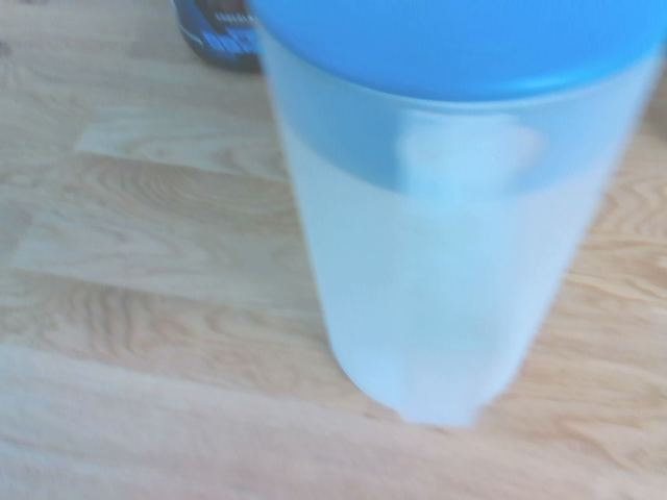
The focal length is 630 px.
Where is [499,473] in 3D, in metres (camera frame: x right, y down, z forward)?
(0.086, 0.119, 0.330)

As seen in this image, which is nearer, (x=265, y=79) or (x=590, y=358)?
(x=590, y=358)

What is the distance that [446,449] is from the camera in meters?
0.34

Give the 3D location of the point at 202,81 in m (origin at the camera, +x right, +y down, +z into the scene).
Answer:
(-0.104, -0.129, 0.500)

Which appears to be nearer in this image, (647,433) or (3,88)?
(647,433)

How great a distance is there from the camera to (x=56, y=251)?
41.8 cm

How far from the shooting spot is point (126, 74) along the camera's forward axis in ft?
1.67

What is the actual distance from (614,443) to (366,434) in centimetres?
13.1

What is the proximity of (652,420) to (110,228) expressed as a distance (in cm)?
34.8

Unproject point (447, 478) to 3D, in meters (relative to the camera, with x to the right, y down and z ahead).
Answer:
(0.059, 0.121, 0.330)

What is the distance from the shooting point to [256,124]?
472 millimetres

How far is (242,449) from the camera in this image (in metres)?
0.34

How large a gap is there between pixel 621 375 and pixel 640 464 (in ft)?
0.16

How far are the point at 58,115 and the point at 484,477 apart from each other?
393 millimetres

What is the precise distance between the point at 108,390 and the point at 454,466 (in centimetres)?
19.7

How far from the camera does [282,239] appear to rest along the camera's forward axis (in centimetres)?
41.6

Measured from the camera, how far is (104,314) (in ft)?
1.28

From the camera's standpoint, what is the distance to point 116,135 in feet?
1.55

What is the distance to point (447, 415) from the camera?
0.34 metres

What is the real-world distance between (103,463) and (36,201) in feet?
0.64

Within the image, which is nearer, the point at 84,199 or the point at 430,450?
the point at 430,450
